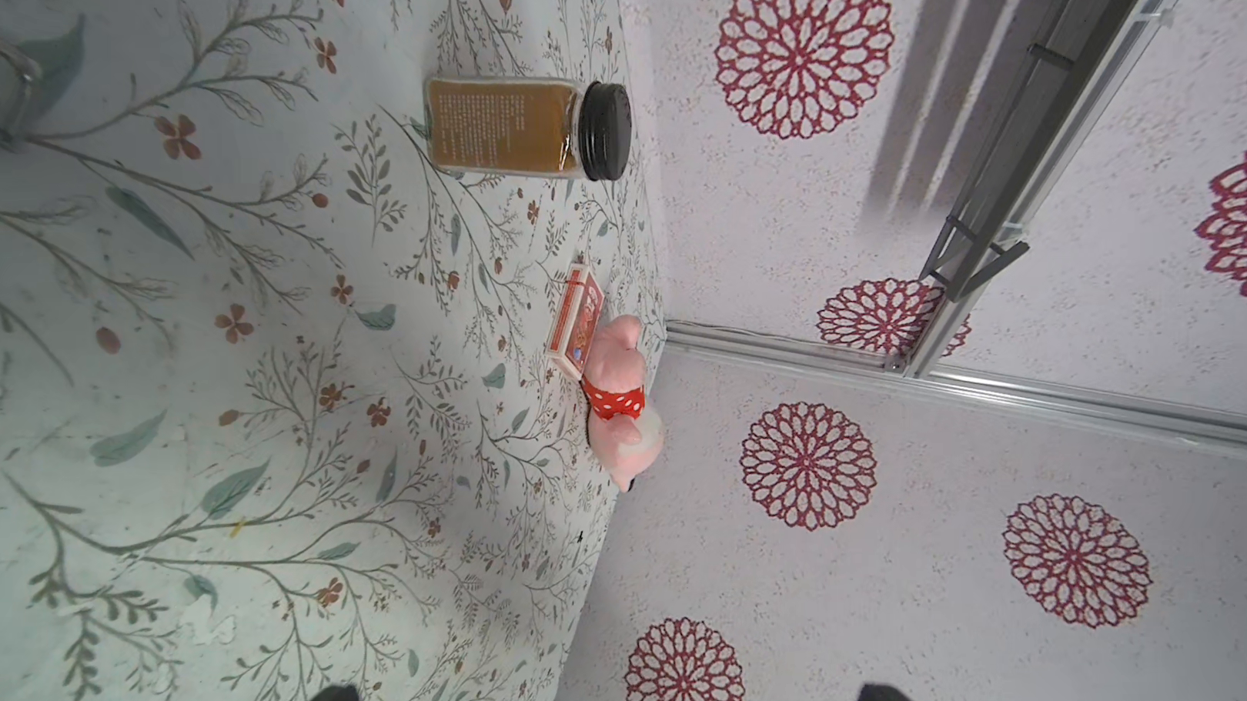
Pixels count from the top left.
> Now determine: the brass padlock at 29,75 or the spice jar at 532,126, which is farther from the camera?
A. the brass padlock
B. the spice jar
B.
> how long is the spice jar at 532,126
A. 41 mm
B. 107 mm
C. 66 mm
B.
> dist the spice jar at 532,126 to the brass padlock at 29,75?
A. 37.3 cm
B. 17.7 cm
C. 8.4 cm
B.
